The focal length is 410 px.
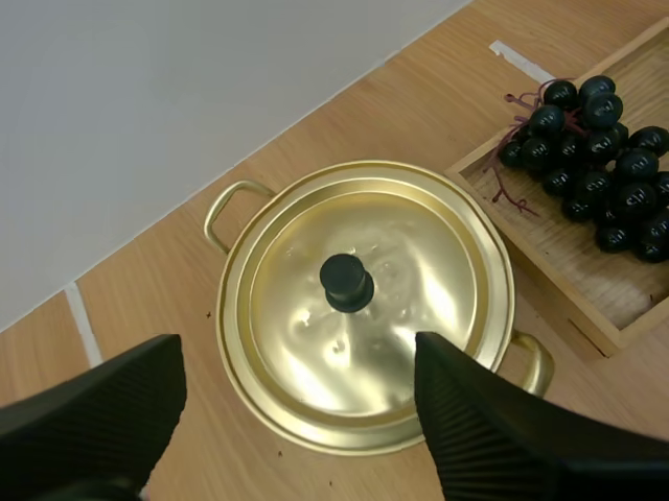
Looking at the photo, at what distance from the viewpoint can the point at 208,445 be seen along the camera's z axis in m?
0.29

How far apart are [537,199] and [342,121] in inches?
7.06

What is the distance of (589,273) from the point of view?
0.855 ft

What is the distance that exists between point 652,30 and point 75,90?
40.7 cm

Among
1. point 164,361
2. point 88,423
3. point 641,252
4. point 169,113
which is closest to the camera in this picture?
point 88,423

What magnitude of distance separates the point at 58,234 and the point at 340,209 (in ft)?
0.78

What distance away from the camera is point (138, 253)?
1.207ft

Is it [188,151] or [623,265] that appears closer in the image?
[623,265]

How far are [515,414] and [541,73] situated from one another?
0.35 metres

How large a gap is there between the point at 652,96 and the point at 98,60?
381 millimetres

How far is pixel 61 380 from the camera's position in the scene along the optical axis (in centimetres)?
33.9

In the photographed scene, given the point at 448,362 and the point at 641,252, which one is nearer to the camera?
the point at 448,362

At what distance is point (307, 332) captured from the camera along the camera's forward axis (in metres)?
0.23

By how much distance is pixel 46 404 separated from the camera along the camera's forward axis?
6.9cm

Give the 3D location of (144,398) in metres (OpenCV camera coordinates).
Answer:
(-0.045, 0.034, 0.091)

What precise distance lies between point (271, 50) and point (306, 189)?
0.13 m

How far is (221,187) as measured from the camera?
37.4 centimetres

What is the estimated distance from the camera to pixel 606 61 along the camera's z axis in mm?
299

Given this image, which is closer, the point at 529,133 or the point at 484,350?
the point at 484,350

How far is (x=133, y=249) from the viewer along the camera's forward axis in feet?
1.22

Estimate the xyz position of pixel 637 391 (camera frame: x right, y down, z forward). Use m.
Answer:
(0.176, 0.086, 0.239)

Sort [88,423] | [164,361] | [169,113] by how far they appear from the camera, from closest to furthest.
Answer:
1. [88,423]
2. [164,361]
3. [169,113]

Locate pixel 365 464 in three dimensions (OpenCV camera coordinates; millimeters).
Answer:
(15, 141, 260)
